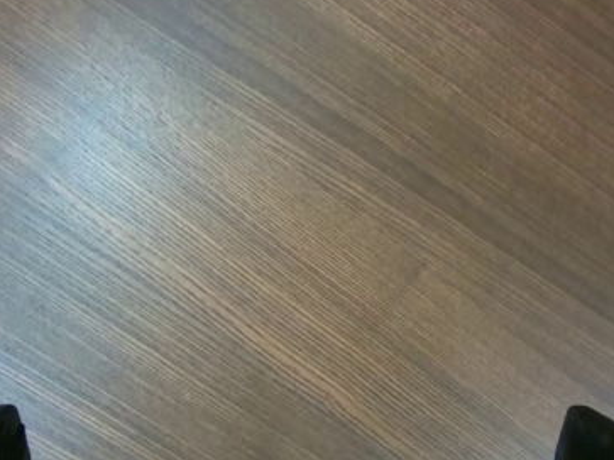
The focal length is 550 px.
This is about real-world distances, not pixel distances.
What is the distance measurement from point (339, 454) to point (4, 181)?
240 mm

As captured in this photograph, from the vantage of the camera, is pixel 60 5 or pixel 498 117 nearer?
pixel 60 5

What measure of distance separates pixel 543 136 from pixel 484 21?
80 millimetres

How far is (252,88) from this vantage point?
1.044 feet

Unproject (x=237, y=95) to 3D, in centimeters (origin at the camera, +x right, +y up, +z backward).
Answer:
(-4.0, 7.7, -31.7)

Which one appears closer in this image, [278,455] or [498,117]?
[278,455]

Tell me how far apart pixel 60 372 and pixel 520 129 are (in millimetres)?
302

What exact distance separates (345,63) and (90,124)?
0.151 metres

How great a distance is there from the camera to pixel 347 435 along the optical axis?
0.312 meters

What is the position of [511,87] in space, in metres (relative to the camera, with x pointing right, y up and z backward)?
(0.125, 0.088, -0.340)

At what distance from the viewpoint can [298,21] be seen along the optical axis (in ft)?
1.064

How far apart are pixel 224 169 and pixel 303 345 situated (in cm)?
11.0

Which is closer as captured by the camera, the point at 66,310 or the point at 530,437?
the point at 66,310

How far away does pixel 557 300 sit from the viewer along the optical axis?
13.19 inches

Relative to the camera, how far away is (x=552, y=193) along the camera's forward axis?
0.339 meters

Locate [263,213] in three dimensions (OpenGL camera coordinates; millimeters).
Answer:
(-25, 9, -314)

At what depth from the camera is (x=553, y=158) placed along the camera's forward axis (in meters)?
0.341

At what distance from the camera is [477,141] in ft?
1.098

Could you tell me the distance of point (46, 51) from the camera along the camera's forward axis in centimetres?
30.4

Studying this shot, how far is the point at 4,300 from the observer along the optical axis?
0.291 metres

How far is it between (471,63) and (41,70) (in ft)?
0.821
